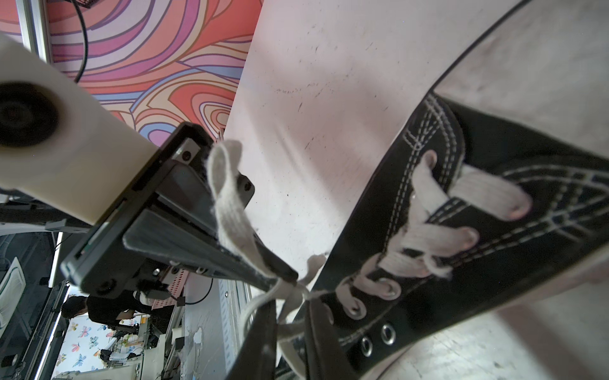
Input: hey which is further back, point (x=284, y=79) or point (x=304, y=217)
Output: Point (x=284, y=79)
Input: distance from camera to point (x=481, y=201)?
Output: 70 millimetres
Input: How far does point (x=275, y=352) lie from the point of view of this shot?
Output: 74 millimetres
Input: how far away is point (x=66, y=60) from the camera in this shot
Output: 456 millimetres
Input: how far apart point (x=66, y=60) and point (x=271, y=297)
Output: 675 millimetres
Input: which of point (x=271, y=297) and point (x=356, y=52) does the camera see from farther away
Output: Point (x=356, y=52)
